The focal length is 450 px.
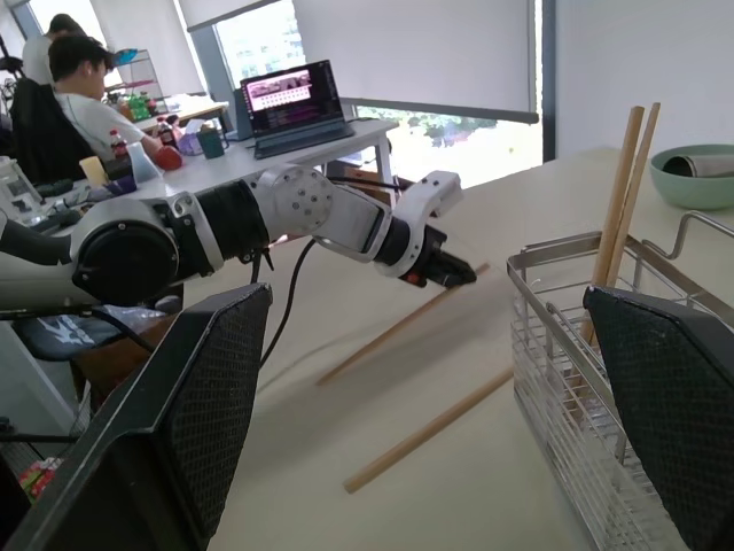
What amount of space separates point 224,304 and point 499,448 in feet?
1.070

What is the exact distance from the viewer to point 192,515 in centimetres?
6.5

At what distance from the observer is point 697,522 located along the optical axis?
68 millimetres

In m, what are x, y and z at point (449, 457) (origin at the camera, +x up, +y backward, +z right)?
(-0.143, -0.354, 0.069)

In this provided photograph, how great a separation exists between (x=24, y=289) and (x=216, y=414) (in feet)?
1.059

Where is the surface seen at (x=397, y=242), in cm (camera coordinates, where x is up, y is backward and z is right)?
(3.1, -43.3, 3.4)

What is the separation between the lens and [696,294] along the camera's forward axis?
247 millimetres

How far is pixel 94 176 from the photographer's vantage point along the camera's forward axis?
1.456 meters

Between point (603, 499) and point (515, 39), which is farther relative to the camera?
point (515, 39)

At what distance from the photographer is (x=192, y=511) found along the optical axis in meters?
0.064

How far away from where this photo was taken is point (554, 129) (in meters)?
1.037

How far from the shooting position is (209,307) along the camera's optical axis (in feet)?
0.268

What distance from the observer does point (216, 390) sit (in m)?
0.070

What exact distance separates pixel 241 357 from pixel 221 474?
20mm

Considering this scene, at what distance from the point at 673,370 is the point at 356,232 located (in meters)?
0.355

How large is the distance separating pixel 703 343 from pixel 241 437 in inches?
3.01

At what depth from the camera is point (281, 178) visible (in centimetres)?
37.0

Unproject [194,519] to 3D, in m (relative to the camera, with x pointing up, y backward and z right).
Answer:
(-0.035, -0.065, -0.024)

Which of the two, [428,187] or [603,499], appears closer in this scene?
[603,499]

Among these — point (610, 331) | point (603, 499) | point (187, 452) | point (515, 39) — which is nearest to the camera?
point (187, 452)

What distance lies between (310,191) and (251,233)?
2.35 inches

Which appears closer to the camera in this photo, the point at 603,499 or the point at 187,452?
the point at 187,452

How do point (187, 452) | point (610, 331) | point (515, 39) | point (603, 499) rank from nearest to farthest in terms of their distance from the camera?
point (187, 452), point (610, 331), point (603, 499), point (515, 39)
